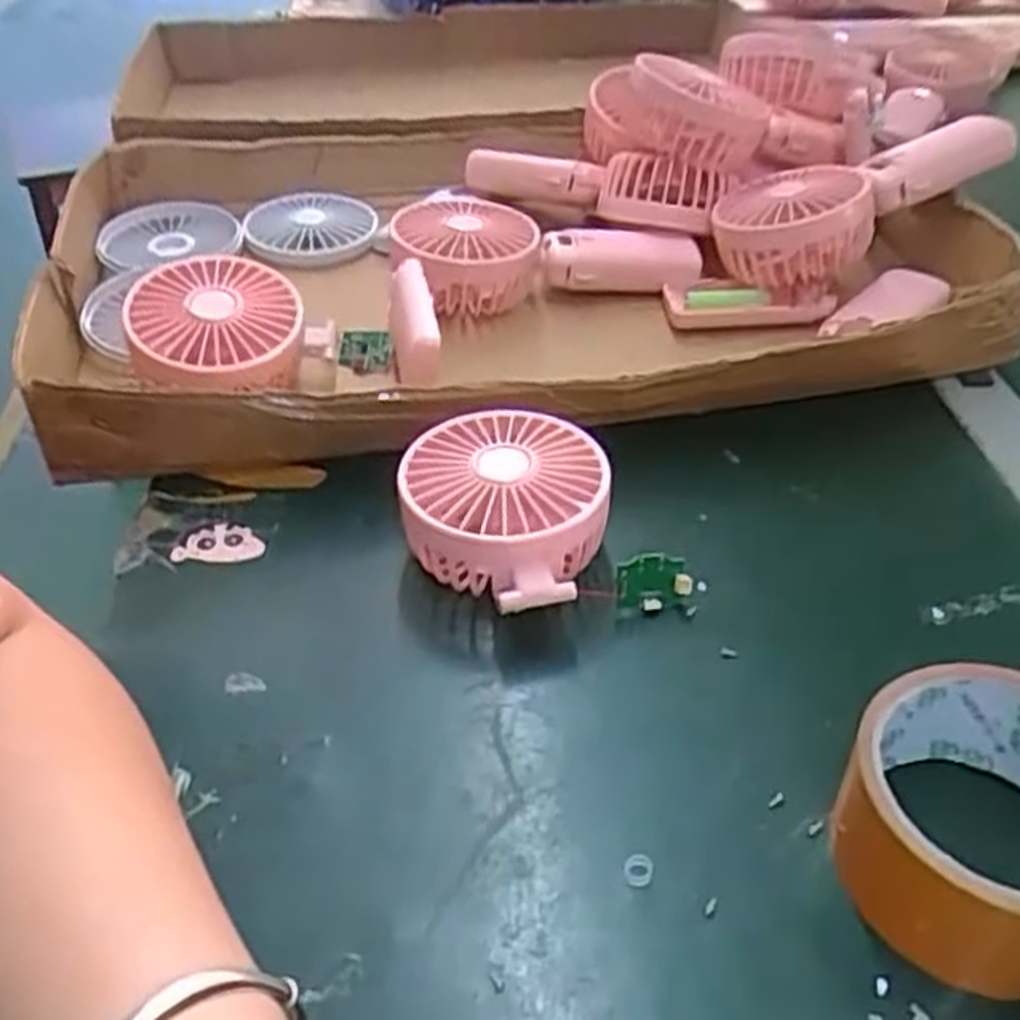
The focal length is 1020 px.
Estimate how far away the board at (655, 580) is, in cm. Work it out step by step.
Edges: (615, 581), (694, 581)
Actual span ~ 3.2 cm
Span in the image = 694 - 615 = 79 px
Depth = focal length * actual span / span in the image = 1020 * 3.2 / 79 = 41.3 cm
